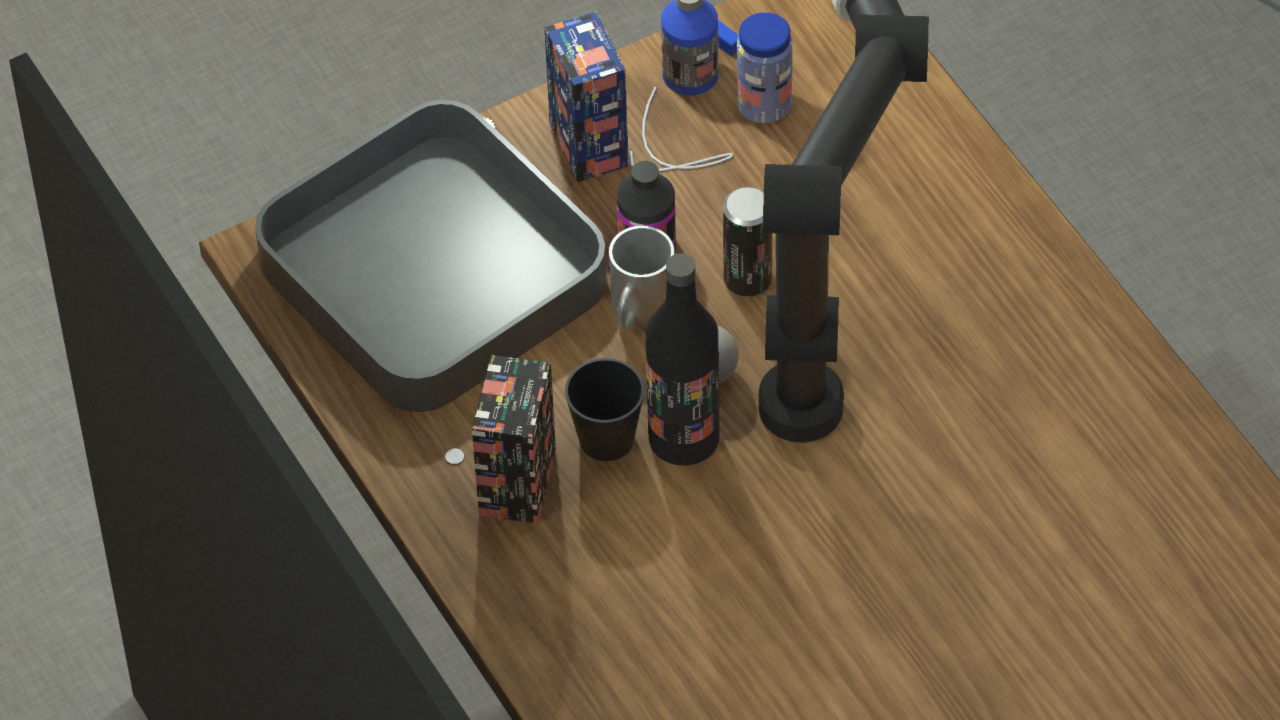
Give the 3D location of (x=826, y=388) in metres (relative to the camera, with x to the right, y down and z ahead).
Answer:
(0.199, 0.030, 5.070)

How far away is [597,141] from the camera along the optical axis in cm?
524.2

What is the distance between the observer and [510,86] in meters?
6.42

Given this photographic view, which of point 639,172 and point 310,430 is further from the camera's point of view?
point 310,430

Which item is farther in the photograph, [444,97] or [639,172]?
[444,97]

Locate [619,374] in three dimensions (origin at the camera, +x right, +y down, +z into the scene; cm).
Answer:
(-2.2, 1.5, 504.1)

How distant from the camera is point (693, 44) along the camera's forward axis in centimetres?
528.7

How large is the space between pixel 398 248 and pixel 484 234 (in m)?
0.10

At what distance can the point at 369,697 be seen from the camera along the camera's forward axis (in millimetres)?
4647

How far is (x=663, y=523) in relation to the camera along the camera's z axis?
197.36 inches

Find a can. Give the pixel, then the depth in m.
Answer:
[746,243], 5.106 m

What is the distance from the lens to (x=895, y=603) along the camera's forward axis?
494.8cm

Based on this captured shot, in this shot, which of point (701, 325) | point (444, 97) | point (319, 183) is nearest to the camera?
point (701, 325)

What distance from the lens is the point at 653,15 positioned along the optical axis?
21.300 feet

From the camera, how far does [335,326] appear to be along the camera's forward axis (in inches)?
201.32

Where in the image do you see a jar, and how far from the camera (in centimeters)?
(764, 68), 524.7 centimeters

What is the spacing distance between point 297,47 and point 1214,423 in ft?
6.01

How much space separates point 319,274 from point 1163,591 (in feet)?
3.25

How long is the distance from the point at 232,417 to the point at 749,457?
2.155 ft
